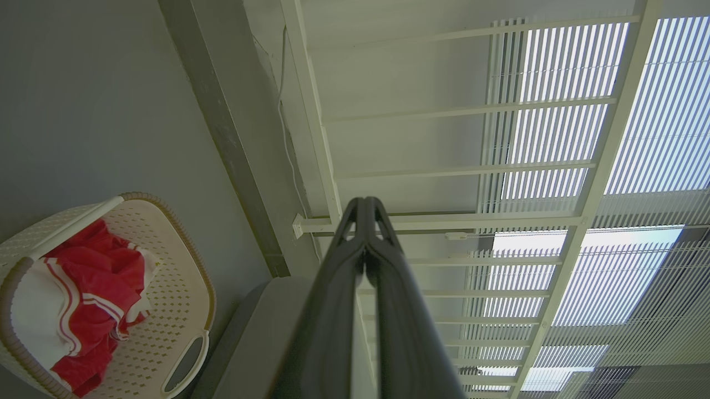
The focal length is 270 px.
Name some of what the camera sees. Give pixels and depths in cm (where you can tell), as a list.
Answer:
- straight rails (314,111): 76.8 cm
- slatted window (654,111)

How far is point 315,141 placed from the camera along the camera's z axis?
0.817m

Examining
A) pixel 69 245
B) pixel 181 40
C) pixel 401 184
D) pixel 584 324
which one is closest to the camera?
pixel 69 245

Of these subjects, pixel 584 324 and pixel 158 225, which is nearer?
pixel 158 225

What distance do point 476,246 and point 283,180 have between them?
788mm

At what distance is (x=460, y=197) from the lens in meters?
0.989

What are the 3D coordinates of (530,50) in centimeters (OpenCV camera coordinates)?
(47.9, -38.0, 71.6)

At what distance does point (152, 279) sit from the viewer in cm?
46.1

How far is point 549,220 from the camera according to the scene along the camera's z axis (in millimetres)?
864

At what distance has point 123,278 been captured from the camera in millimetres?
387

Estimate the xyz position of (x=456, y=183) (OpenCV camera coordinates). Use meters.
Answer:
(0.367, -0.026, 0.967)

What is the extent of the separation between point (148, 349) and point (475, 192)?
0.977m

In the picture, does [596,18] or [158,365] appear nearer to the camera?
[158,365]

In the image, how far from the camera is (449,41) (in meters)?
0.767

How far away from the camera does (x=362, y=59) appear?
0.817 meters

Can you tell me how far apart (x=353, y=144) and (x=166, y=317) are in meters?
0.697

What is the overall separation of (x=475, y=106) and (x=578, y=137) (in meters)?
0.321

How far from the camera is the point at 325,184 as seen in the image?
89.4 cm
